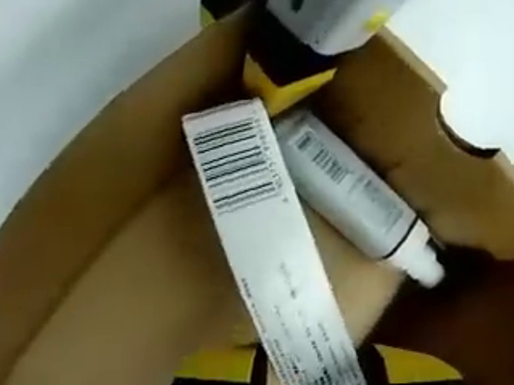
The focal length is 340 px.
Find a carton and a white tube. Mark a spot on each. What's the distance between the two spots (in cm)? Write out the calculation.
Carton: pixel (102, 282), depth ≈ 14.2 cm
White tube: pixel (334, 181), depth ≈ 15.0 cm
Offset in the image plane ≈ 12.3 cm
Depth offset = 15.0 − 14.2 = 0.8 cm
Distance = √(offset in the image plane² + depth offset²) = √(12.3² + 0.8²) = 12.3 cm
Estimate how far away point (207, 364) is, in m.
0.09
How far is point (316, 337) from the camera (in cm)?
10.2
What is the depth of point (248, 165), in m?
0.10
